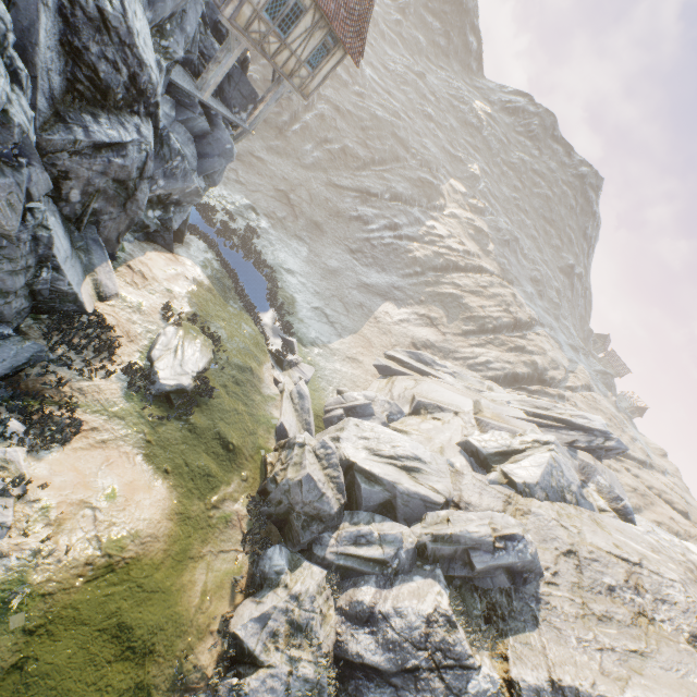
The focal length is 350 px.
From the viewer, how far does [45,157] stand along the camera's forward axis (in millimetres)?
7965

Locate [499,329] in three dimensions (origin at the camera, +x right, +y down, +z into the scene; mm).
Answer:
(18124, -2290, 41875)

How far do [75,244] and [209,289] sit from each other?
7.84 m

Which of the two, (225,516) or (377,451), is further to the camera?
(377,451)

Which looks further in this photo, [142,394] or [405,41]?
[405,41]

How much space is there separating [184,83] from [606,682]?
82.9 feet

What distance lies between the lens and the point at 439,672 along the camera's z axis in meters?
9.91

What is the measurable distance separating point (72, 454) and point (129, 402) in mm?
2339

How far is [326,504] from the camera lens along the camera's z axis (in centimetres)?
1280

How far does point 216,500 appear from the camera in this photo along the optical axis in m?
11.5

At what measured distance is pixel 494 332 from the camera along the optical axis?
1640 inches

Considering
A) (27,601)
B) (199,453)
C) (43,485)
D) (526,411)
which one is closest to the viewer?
(27,601)

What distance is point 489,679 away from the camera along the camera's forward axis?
976 cm

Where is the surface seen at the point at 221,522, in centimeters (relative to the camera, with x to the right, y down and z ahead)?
(-408, 559, 1121)

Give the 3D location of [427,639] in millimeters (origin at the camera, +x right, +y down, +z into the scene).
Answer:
(2374, 8758, 10477)

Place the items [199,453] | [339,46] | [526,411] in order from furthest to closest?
[526,411], [339,46], [199,453]

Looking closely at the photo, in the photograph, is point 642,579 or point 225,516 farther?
point 642,579

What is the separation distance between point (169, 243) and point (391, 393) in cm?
1639

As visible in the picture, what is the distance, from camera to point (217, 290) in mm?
18891

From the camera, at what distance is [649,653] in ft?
34.1

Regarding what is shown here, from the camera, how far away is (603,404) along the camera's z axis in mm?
45312

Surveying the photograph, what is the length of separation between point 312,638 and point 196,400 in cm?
818

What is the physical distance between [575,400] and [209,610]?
43500mm
